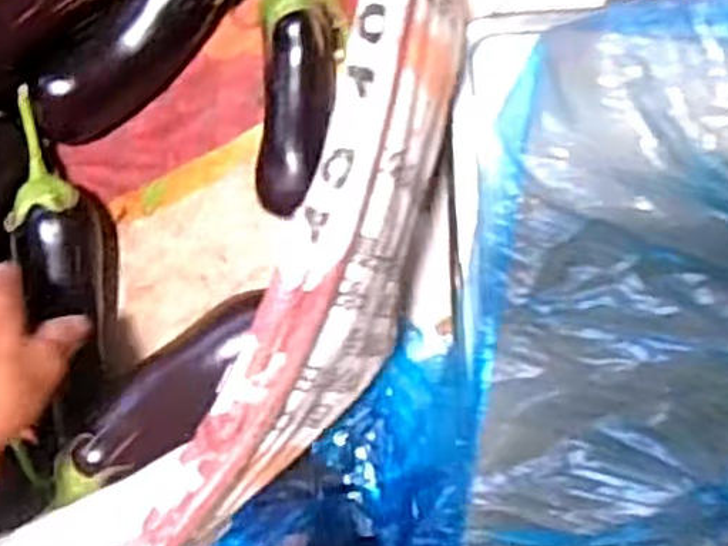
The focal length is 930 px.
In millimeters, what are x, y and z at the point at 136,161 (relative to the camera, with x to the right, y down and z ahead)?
(-157, -76, 622)

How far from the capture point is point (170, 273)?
61.6 cm

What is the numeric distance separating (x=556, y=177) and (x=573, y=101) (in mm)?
26

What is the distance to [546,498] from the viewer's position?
0.322 metres

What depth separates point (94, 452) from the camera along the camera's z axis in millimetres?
535

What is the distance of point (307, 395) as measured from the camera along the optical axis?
1.351ft

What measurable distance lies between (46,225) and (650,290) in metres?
0.373

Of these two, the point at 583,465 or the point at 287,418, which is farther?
the point at 287,418

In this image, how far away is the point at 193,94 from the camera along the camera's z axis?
622 millimetres

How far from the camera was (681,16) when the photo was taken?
0.297m

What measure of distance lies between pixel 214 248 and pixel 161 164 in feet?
0.227

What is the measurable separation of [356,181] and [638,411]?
0.138m

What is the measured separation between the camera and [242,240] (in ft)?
2.038

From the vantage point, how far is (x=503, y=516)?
32.9cm

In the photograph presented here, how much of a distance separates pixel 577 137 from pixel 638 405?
0.088m

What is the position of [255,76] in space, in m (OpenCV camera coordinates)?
(-0.074, -0.134, 0.621)

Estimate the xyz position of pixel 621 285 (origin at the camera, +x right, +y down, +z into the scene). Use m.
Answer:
(0.083, 0.003, 0.331)

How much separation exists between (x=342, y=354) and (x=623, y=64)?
17.8 cm

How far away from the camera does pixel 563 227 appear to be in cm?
33.4
